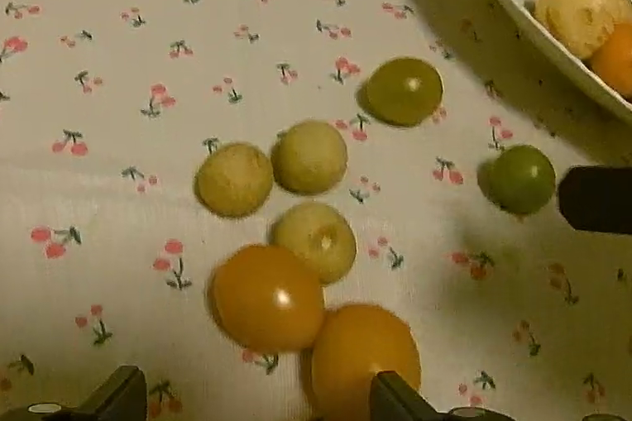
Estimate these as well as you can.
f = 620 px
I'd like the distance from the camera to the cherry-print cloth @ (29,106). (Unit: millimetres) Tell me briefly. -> The camera is separated from the cherry-print cloth @ (29,106) by 231 mm.
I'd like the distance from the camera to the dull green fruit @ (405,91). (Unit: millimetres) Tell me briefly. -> The camera is separated from the dull green fruit @ (405,91) by 240 mm.
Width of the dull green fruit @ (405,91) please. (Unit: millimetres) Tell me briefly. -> To grasp the dull green fruit @ (405,91), the gripper must open about 30 mm.
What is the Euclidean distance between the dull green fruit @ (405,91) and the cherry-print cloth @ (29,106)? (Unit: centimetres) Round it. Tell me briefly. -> The straight-line distance between the dull green fruit @ (405,91) and the cherry-print cloth @ (29,106) is 15 cm.
